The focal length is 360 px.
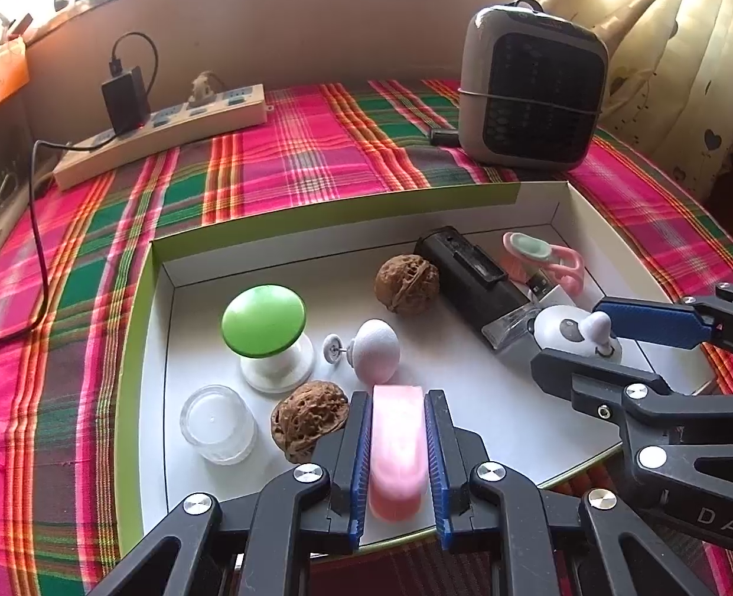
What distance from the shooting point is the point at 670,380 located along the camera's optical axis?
0.141m

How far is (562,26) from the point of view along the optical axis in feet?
0.585

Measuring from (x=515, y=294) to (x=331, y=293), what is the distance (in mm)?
88

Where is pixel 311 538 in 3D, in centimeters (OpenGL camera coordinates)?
(-1.3, -5.1, -6.5)

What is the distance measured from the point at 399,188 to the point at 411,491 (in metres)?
0.201

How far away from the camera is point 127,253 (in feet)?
0.678

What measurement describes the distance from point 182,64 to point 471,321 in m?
0.499

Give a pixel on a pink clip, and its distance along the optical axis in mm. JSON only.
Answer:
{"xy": [544, 256], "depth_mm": 166}

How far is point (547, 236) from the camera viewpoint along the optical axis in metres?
0.209

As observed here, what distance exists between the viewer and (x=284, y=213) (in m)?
0.170

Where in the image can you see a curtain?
(691, 25)

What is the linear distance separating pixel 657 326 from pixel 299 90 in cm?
44.8

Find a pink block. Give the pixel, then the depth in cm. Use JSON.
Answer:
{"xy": [398, 451], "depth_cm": 9.6}

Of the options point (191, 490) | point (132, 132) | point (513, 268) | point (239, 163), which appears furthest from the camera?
point (132, 132)

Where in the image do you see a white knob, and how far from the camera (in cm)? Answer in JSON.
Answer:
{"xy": [375, 350], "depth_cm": 13.3}

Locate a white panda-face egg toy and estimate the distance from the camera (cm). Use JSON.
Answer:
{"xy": [564, 330], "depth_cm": 12.9}

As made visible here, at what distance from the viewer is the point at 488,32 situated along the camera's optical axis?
191 millimetres

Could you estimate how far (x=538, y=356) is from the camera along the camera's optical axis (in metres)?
0.123

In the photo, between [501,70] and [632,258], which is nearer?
[632,258]

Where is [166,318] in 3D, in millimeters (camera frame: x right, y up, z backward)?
(-101, -10, -163)

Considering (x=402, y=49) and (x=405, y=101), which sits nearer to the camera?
(x=405, y=101)

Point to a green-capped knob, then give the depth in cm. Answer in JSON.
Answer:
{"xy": [263, 321], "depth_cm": 13.1}

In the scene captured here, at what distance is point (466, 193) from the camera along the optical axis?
18.5 centimetres
